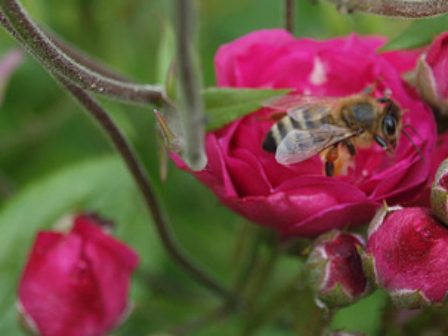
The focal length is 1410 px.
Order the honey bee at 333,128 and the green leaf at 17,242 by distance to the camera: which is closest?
the honey bee
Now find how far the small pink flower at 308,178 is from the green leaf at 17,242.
4.9 centimeters
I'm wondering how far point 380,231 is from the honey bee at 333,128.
1.8 centimeters
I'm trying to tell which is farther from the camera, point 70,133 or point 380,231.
point 70,133
